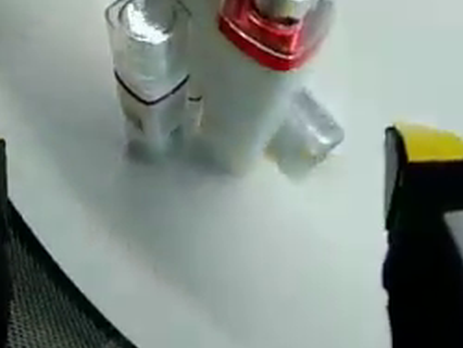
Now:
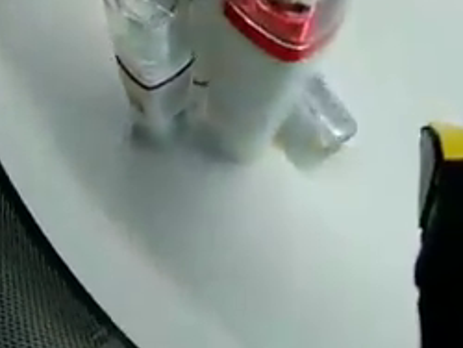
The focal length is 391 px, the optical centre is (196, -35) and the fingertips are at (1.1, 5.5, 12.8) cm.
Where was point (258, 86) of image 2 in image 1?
[251, 97]
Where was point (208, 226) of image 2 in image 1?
[203, 236]
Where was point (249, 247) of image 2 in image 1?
[245, 254]
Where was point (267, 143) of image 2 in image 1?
[259, 155]
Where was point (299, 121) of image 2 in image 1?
[288, 132]
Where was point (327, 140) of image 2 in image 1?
[315, 149]
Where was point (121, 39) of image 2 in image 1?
[121, 55]
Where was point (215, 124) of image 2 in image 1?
[209, 138]
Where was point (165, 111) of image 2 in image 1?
[163, 127]
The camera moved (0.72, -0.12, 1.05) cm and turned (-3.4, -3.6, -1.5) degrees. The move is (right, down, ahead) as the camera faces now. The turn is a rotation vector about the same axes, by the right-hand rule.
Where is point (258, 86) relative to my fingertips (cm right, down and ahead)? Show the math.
In image 1: (251, 97)
Lens distortion: small
Corrected for the turn = (251, 97) rotated by (3.4, 3.6, 1.5) degrees = (272, 75)
Shift in x = 272 - 258 = 14 px
Pixels from centre = 272 - 196 = 76 px
Depth = (focal length · move right - pixels from centre · move ahead) / shift = (391 · 0.72 - 76 · 1.05) / 14 = (281.52 - 79.8) / 14 = 201.72 / 14 = 14.4 cm
Right of the camera ≈ 2.4 cm
Down from the camera ≈ 4.7 cm
From the fingertips = (right, down, depth) - fingertips = (2.4, 4.7, 14.4) - (1.1, 5.5, 12.8) = (1.3, -0.8, 1.6) cm
Between the fingers? no
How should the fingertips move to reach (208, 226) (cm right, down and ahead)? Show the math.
In image 1: (203, 236)
Lens distortion: too large to triangulate
Estimated depth ≈ 17.7 cm
Right of the camera ≈ 0.7 cm
Down from the camera ≈ 14.2 cm
From the fingertips = (right, down, depth) - fingertips = (0.7, 14.2, 17.7) - (1.1, 5.5, 12.8) = (-0.4, 8.7, 4.9) cm
Between the fingers? no
